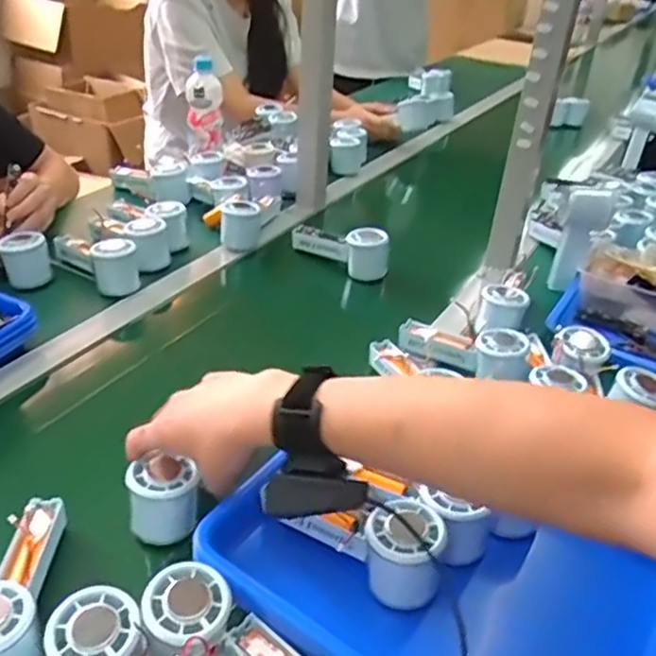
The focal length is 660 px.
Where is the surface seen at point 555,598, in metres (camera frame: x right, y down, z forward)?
(0.174, 0.208, 0.508)

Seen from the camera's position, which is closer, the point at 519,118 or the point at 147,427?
the point at 147,427

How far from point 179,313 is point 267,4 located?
3.211ft

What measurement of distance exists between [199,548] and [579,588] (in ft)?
0.941

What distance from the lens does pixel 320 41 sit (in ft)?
3.235

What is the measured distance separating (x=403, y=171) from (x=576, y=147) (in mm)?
483

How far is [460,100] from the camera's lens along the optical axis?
242.8cm

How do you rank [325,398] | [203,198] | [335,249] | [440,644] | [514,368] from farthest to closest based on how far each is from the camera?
1. [203,198]
2. [335,249]
3. [514,368]
4. [440,644]
5. [325,398]

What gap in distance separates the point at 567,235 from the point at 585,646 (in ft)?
1.843

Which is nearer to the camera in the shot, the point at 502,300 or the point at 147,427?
the point at 147,427

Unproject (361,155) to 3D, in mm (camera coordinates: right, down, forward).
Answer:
(66, -341, 1308)

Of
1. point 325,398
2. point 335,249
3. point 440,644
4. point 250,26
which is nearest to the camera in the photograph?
point 325,398

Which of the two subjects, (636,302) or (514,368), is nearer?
(514,368)

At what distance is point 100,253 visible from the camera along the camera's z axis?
33.00 inches

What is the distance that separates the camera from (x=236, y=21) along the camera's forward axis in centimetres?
158.7

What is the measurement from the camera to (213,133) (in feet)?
3.839

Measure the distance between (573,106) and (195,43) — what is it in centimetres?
92.5

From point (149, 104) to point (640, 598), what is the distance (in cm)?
154.7

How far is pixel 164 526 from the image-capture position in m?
0.550

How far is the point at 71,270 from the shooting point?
35.59 inches

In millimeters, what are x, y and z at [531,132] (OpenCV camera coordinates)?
(265, -254, 862)

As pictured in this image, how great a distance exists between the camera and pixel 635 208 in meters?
1.074

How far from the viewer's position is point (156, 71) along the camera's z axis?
158.1cm
